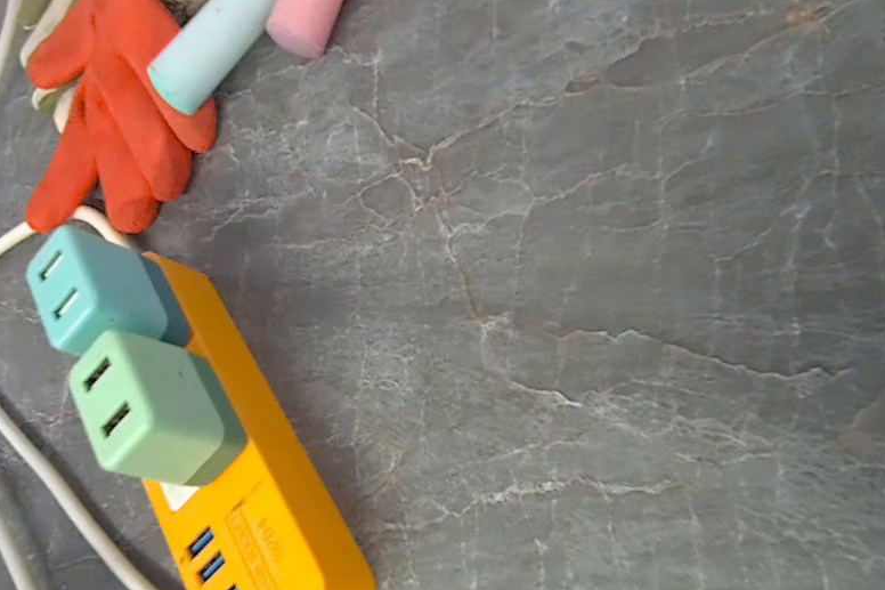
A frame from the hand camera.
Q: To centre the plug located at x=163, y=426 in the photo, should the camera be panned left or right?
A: left
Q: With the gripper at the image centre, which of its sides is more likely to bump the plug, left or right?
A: left
